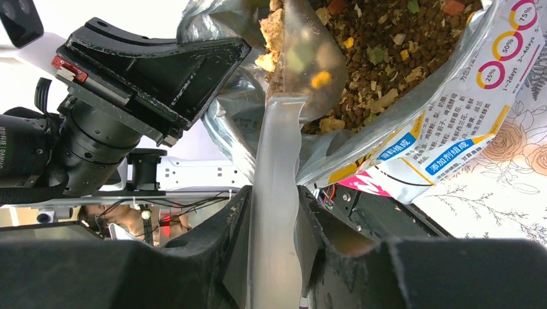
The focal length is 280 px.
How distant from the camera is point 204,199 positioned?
0.821 metres

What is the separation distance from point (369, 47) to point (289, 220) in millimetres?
221

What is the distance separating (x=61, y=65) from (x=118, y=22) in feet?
1.593

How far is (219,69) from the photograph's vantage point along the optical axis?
0.225m

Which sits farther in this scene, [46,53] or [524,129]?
[524,129]

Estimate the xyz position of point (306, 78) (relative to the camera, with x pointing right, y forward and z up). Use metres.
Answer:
(0.018, 0.168, 0.048)

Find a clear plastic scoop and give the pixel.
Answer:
(274,199)

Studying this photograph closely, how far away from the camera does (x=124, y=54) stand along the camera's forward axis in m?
0.197

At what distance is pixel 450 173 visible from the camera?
0.720 ft

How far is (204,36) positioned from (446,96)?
18.2cm

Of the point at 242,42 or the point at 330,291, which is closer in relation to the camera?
the point at 330,291

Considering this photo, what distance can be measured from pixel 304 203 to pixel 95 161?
214 millimetres

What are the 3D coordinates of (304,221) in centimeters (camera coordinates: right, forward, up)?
(1.0, 10.0, -2.3)

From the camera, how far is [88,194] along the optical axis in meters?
0.266

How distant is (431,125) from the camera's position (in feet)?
0.636

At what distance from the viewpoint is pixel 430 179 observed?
0.219 metres

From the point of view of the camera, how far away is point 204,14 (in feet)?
0.658

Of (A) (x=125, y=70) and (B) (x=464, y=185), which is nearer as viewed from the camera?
(A) (x=125, y=70)
